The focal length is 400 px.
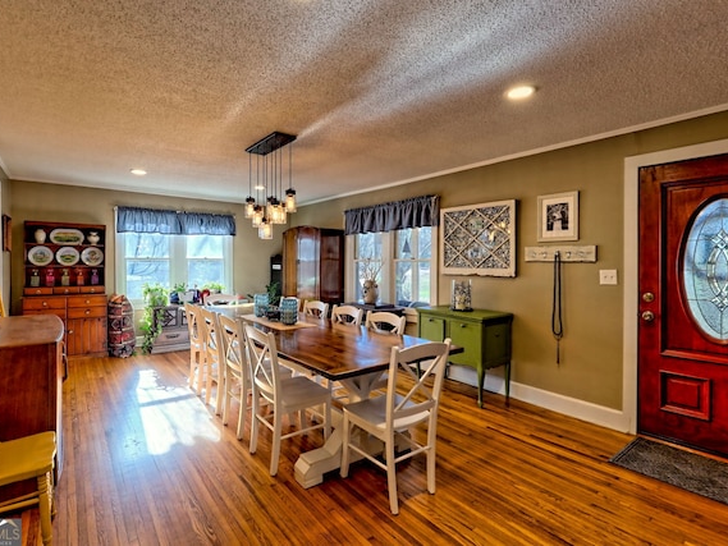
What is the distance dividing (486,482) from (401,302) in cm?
298

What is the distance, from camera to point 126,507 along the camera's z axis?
2143mm

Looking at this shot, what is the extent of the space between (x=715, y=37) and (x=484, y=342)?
2.56 meters

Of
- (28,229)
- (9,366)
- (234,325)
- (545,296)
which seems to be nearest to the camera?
(9,366)

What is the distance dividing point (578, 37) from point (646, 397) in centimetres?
271

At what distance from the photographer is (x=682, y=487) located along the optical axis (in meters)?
2.48

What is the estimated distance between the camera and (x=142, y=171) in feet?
15.4

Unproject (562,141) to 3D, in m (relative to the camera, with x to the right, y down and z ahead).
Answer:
(1.73, -1.15, 3.55)

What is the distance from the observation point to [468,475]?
8.42ft

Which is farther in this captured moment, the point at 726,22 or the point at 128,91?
the point at 128,91

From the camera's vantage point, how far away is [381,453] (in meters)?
2.75

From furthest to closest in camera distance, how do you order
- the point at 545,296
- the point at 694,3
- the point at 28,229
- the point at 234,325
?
the point at 28,229
the point at 545,296
the point at 234,325
the point at 694,3

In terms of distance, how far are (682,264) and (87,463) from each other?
4.41m

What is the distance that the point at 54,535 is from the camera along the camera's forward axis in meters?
1.90

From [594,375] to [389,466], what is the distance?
2235mm

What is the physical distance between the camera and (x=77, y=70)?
216 cm

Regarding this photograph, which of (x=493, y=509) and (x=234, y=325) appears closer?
(x=493, y=509)

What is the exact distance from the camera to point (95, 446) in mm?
2797

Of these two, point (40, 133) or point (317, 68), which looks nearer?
point (317, 68)

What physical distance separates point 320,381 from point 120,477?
79.3 inches

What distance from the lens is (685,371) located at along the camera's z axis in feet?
9.91

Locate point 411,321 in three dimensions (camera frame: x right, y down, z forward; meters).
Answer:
(0.59, 0.61, 5.06)

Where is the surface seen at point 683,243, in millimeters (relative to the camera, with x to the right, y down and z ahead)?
(2347, -217, 3021)
